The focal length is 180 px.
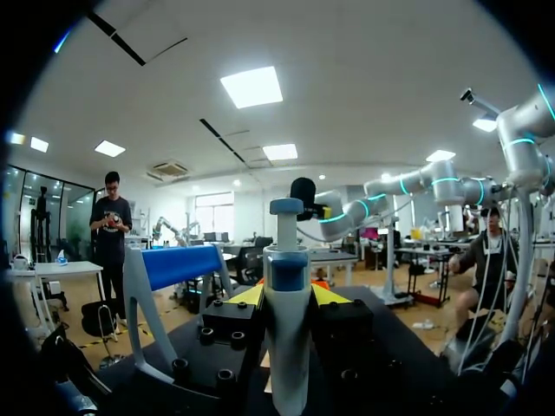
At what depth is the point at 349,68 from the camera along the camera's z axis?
137.0 centimetres

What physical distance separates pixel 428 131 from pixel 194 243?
4175 millimetres

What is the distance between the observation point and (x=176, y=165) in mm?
3477

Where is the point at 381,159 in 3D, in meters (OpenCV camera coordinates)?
(2.236, -1.341, 3.761)

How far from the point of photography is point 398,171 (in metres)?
4.104

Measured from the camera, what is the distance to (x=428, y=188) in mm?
577

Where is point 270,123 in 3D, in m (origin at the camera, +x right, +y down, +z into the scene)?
(-0.242, -1.389, 2.478)

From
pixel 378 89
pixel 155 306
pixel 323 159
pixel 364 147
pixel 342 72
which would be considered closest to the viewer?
pixel 155 306

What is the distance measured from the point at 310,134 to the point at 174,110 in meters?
2.150

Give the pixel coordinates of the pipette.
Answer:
[288,339]

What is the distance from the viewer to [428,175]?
1.823 ft

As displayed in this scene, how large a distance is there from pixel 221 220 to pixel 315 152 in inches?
154.95

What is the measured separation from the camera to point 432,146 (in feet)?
8.969

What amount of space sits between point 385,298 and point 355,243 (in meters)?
2.963

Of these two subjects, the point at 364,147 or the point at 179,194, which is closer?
the point at 364,147

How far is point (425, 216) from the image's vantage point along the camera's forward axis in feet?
16.533

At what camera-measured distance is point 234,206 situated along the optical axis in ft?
19.357

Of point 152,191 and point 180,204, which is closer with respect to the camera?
point 152,191
